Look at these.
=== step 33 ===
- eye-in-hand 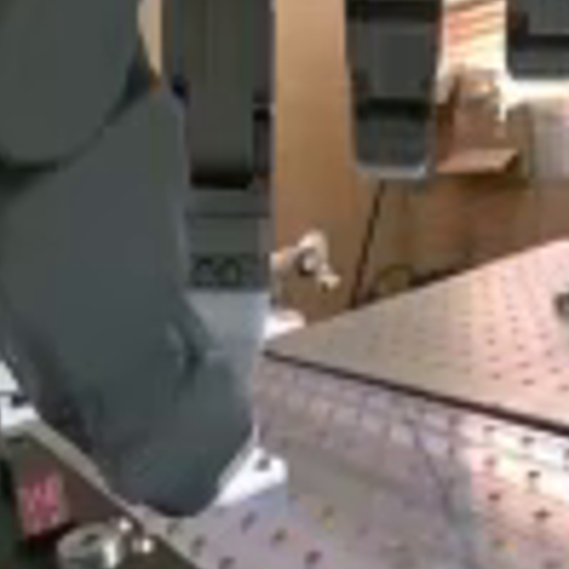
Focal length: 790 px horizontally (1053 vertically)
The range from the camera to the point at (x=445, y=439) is thirty-eight centimetres.
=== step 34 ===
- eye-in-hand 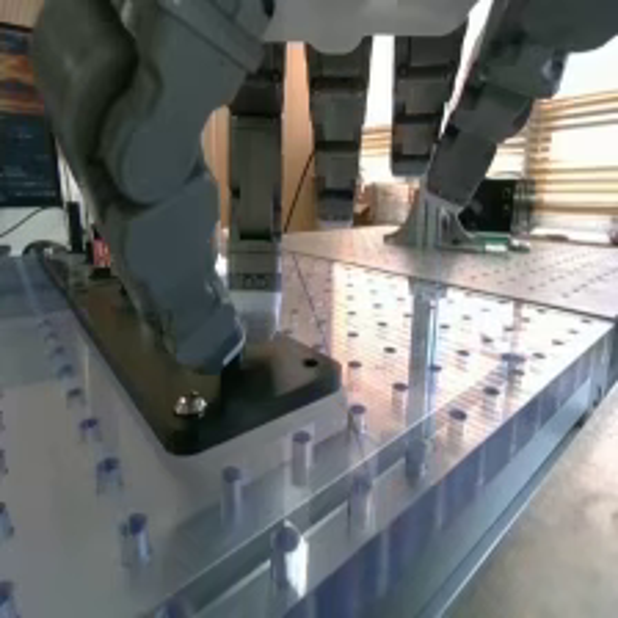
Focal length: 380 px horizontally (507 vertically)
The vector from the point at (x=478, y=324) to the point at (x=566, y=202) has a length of two hundred fifty centimetres.
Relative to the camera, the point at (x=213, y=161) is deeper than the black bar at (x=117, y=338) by two hundred fifty-nine centimetres.
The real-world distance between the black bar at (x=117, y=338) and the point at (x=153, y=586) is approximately twelve centimetres.
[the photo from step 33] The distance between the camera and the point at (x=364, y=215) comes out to three hundred forty-one centimetres.
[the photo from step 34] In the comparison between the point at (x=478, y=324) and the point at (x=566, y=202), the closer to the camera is the point at (x=478, y=324).
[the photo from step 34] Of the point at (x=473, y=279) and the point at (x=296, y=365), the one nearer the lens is the point at (x=296, y=365).
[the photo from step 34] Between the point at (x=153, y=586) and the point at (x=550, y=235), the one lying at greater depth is the point at (x=550, y=235).
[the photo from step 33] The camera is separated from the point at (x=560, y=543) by twenty-seven centimetres.
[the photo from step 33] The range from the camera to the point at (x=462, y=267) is three hundred thirty-three centimetres.
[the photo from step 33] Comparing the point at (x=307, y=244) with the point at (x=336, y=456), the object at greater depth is the point at (x=307, y=244).
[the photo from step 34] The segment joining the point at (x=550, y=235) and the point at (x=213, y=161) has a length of two hundred twenty-five centimetres.
